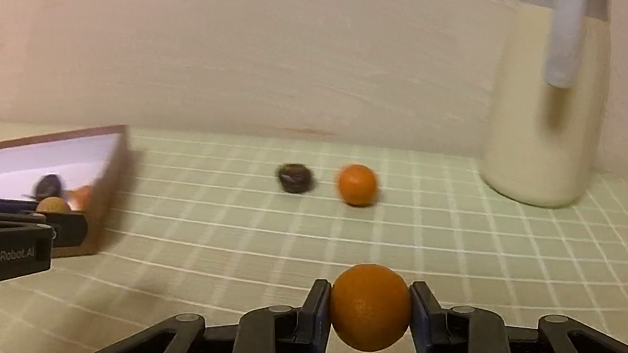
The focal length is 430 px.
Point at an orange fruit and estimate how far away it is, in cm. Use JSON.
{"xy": [370, 306], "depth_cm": 12.6}
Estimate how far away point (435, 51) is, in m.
0.53
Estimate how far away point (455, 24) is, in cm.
51.4
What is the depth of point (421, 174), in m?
0.49
